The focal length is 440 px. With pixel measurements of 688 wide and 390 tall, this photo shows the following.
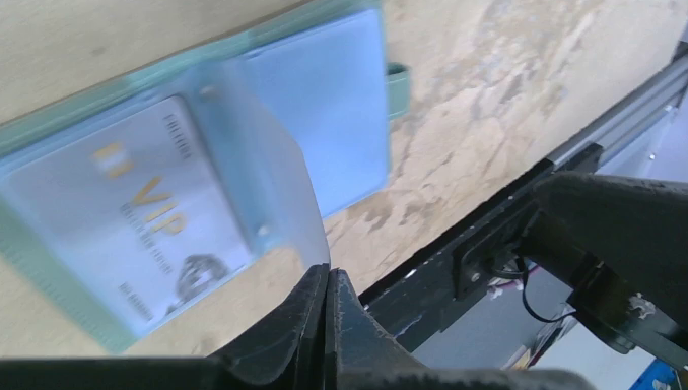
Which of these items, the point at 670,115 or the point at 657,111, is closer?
the point at 657,111

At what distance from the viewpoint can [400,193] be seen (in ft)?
0.870

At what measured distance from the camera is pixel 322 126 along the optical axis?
183 mm

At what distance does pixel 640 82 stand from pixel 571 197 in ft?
1.309

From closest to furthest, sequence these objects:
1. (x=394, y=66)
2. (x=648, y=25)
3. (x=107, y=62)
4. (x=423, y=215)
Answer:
(x=107, y=62)
(x=394, y=66)
(x=423, y=215)
(x=648, y=25)

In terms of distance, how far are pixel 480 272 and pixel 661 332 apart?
136 millimetres

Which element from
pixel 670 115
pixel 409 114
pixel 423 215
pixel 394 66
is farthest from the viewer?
pixel 670 115

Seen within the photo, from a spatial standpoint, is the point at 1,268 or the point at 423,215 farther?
the point at 423,215

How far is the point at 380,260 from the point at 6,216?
208mm

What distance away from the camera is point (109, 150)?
0.453 ft

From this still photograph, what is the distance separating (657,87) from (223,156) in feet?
1.591

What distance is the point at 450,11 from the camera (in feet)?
0.688

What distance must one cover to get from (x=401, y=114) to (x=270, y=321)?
0.154m

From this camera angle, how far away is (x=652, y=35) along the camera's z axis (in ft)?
1.256

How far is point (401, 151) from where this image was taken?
0.244 metres

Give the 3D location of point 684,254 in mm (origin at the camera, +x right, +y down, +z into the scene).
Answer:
(95, 17, 118)

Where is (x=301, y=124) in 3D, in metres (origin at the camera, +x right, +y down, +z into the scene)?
(-0.017, -0.028, 0.177)

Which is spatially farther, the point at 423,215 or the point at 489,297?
the point at 489,297

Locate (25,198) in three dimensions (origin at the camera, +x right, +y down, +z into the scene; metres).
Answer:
(-0.095, 0.001, 0.130)

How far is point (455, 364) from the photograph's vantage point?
1.636 feet

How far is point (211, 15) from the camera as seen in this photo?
143 millimetres

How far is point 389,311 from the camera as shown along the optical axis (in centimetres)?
33.1

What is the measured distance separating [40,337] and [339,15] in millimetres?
168
